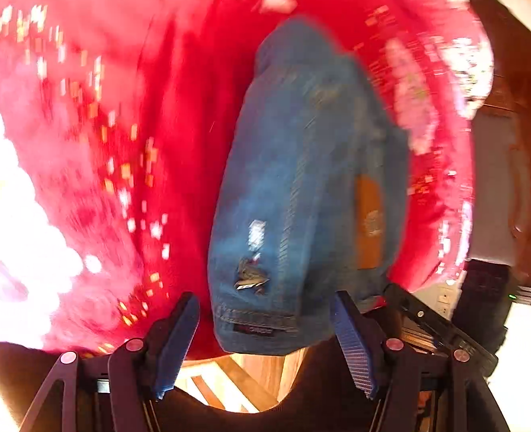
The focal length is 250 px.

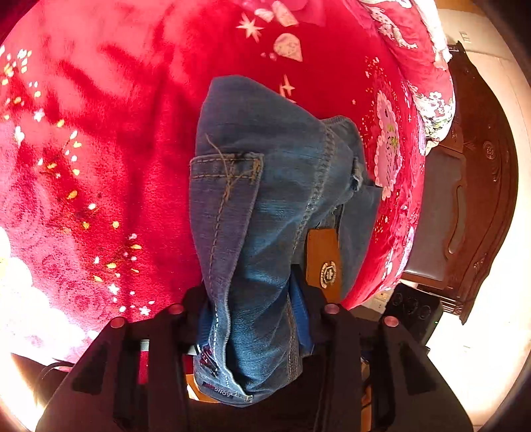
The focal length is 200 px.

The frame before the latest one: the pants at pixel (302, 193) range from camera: 164 mm
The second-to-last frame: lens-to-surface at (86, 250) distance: 138 mm
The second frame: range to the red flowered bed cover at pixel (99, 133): 76 mm
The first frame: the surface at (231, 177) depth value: 176 mm
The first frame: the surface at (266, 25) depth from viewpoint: 215 mm
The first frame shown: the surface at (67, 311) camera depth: 129 mm
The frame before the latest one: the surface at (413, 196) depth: 348 mm
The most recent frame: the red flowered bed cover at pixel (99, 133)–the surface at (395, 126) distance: 532 mm
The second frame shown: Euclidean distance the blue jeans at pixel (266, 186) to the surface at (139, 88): 91 mm
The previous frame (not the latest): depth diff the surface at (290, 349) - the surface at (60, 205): 53 mm
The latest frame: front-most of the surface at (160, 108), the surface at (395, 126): The surface at (160, 108)
